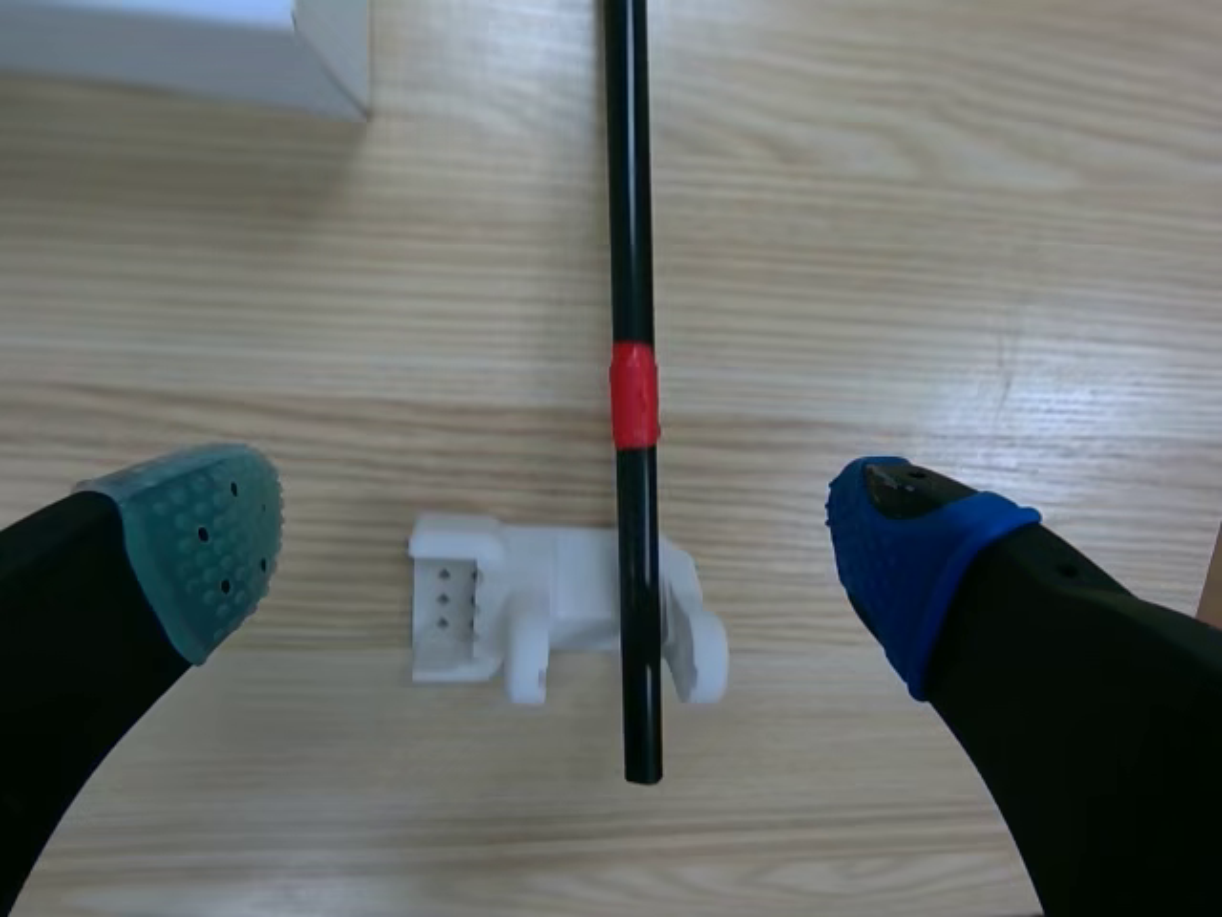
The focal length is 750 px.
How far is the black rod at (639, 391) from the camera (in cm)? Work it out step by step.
True span ≈ 1.3 cm
Opposite edges: (612, 393), (658, 391)
Span in the image = √((658 - 612)² + (393 - 391)²) = 46 px
Distance from the camera = focal length × true span / span in the image = 750 × 1.3 / 46 = 21.2 cm
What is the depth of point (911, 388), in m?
0.25
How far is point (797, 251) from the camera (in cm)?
23.3
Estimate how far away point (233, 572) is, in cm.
10.8
